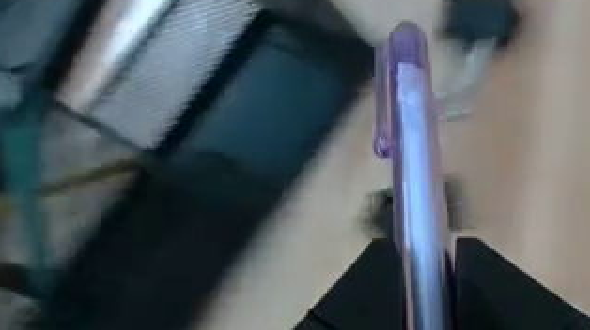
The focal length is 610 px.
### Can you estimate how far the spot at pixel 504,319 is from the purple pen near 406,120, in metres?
0.052

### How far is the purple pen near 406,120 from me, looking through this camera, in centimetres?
11.6

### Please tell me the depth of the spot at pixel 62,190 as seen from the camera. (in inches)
11.2

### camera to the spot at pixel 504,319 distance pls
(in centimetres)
7.3

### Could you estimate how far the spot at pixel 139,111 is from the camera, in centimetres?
33.3

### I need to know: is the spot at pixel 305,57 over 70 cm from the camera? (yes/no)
No

